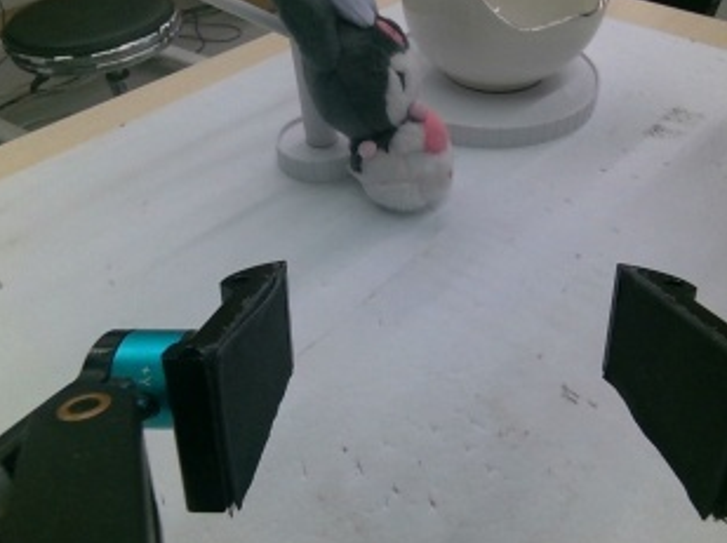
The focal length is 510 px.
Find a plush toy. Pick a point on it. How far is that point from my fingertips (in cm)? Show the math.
Where the fingertips would meet: at (443, 306), depth ~ 11.4 cm
Plush toy: at (361, 66), depth ~ 23.2 cm
Forward = object depth - fingertip depth = 23.2 - 11.4 = 11.8 cm
Right of the fingertips ~ -2.7 cm
Down from the fingertips ~ -10.1 cm
Straight-line distance = sqrt(forward**2 + right**2 + down**2) = sqrt(11.8**2 + (-2.7)**2 + (-10.1)**2) = 15.8 cm
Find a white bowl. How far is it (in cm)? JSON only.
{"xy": [497, 36], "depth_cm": 29.9}
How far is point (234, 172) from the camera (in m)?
0.318
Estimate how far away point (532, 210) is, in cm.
29.3
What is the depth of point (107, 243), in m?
0.277
